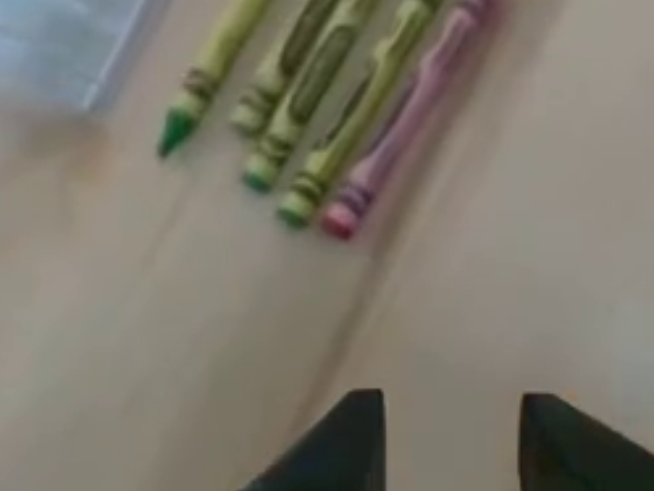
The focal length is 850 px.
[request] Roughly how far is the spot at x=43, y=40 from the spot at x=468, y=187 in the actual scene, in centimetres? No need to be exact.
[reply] 13 centimetres
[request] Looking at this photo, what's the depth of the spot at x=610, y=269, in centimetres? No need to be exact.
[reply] 21 centimetres
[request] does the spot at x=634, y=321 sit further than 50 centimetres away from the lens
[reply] no
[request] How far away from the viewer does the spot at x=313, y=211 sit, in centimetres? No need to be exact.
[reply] 23 centimetres
